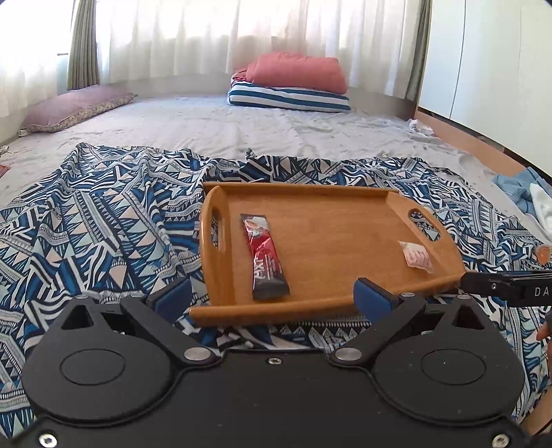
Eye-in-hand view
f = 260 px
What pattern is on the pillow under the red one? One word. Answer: Striped
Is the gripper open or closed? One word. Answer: Open
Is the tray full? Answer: No, the tray is mostly empty, with just two small items in it.
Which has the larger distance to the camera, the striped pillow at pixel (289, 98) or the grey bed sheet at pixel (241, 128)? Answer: striped pillow
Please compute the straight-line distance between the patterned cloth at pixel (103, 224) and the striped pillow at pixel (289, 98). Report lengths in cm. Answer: 110.3
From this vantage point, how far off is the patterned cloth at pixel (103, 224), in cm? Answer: 31.2
